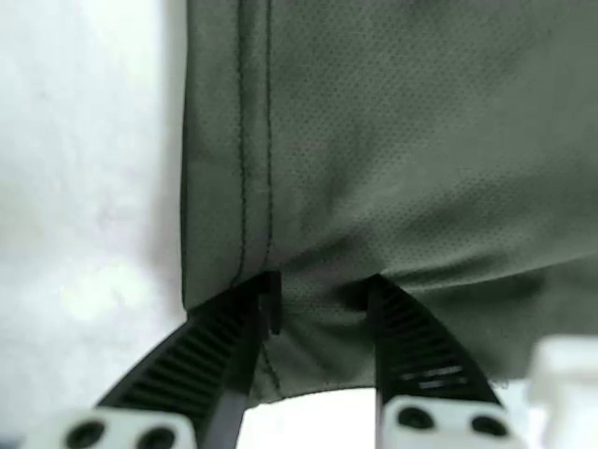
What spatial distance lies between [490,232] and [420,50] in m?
0.06

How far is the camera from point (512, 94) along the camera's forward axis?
121mm

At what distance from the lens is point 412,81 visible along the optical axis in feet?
0.35

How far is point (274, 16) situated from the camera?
10.8 centimetres

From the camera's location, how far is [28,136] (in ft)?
0.41

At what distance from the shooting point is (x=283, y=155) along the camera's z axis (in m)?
0.11

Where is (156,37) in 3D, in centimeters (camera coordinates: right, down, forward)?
(-3.6, -4.9, 11.5)

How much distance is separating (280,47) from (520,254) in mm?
94

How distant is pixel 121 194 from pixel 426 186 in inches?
3.61

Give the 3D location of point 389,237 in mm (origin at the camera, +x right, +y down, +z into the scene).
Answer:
(29, 5, 122)

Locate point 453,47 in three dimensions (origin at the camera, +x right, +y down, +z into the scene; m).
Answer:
(0.043, -0.045, 0.112)

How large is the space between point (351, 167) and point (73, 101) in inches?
3.20

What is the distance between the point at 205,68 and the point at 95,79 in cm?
3.2

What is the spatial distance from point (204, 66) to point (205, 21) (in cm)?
1.1

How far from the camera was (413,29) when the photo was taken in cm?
11.0

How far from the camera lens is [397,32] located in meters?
0.11

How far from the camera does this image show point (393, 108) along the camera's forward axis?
4.26 inches

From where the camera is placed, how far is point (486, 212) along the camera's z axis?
4.83 inches
